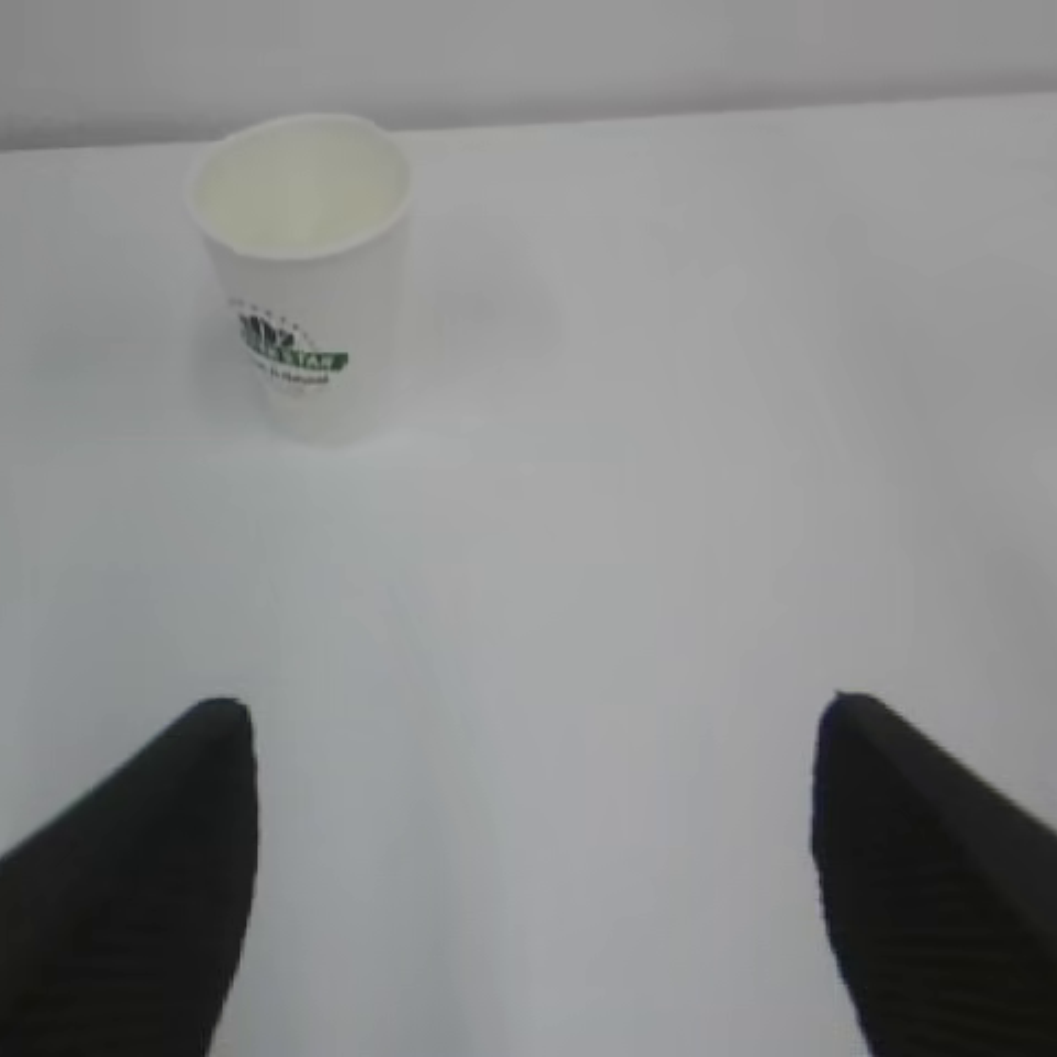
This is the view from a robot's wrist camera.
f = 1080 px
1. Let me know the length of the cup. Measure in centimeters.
about 13.0cm
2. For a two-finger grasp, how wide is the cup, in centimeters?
about 7.0cm
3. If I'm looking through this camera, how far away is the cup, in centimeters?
about 46.0cm
